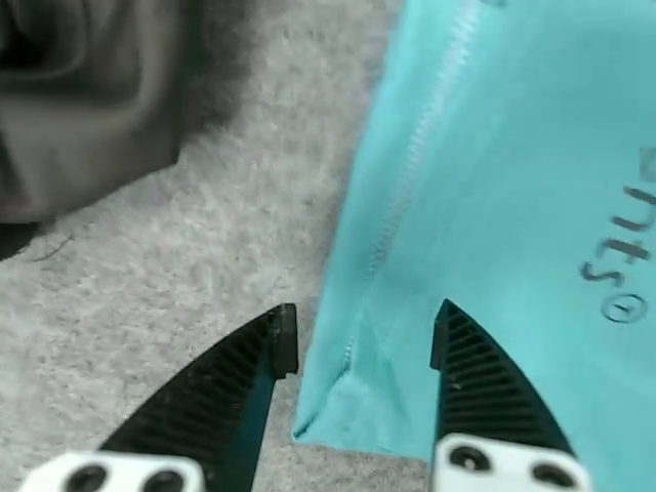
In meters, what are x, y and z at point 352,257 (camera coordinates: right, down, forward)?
(0.010, 0.005, 0.142)

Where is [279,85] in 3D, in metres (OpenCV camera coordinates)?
(-0.010, -0.041, 0.123)

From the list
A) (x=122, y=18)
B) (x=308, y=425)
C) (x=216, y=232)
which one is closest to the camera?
(x=122, y=18)

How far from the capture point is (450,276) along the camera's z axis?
14.2 centimetres

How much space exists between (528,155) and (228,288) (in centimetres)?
9.6

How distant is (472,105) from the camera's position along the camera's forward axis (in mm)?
122

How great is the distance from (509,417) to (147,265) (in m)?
0.108

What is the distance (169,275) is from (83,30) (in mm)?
72

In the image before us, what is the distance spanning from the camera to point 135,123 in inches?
3.83

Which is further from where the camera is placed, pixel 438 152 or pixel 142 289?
pixel 142 289

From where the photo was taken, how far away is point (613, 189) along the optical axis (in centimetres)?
12.9

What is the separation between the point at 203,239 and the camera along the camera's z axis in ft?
0.462

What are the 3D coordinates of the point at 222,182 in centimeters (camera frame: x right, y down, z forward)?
(-2.7, -1.7, 13.4)

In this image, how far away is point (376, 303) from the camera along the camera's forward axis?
0.148 metres

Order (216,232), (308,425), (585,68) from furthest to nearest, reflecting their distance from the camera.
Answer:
(308,425) → (216,232) → (585,68)

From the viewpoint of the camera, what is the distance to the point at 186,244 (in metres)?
0.142

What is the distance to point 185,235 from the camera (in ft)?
0.460

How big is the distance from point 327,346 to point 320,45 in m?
0.092

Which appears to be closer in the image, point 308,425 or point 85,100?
point 85,100

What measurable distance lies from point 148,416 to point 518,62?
116 mm

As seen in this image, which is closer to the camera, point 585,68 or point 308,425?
point 585,68

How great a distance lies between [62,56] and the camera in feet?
0.351

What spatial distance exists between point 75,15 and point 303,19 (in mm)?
52
